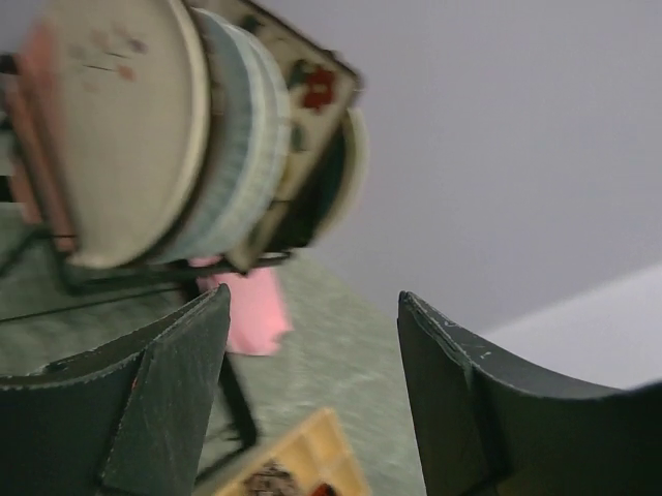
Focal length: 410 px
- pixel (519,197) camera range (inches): 33.2
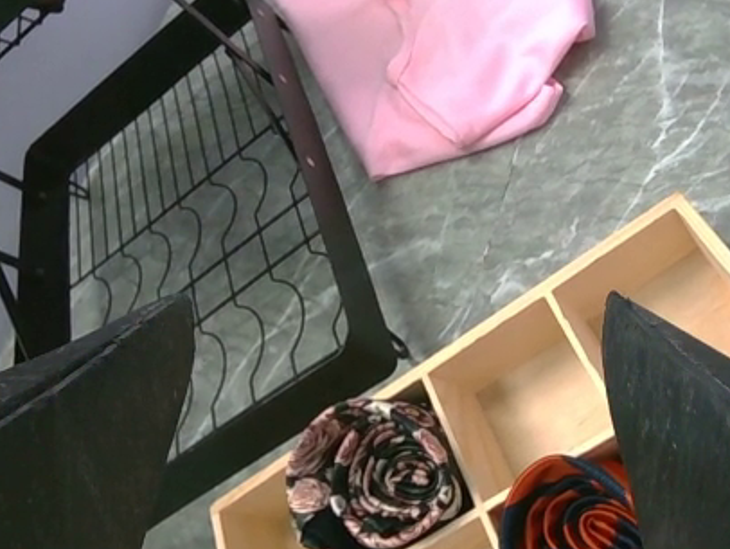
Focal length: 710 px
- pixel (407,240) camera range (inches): 18.7
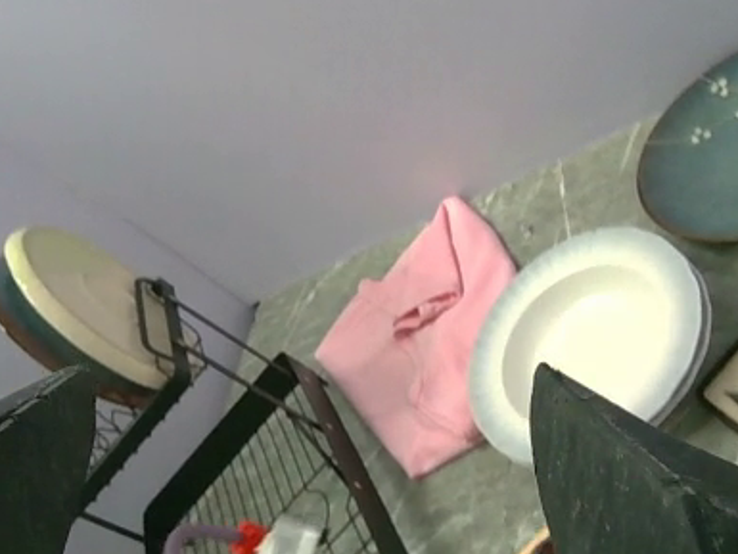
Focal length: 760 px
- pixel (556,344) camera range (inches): 25.7
